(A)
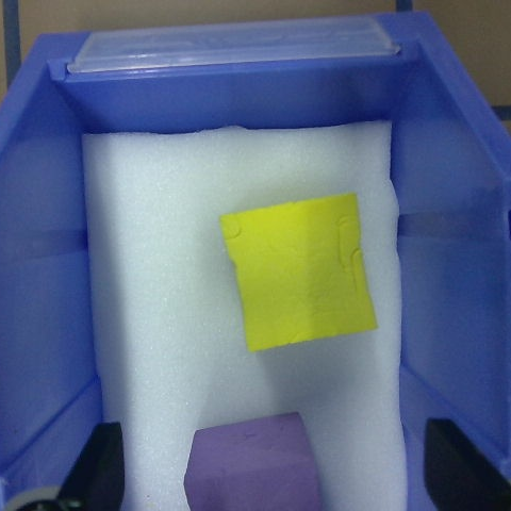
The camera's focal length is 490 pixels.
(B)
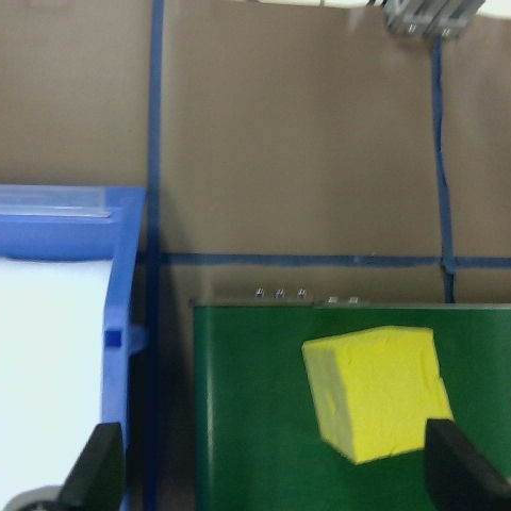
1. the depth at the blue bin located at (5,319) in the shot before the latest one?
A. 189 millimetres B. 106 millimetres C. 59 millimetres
A.
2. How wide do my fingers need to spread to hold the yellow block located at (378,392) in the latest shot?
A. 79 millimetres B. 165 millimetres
A.
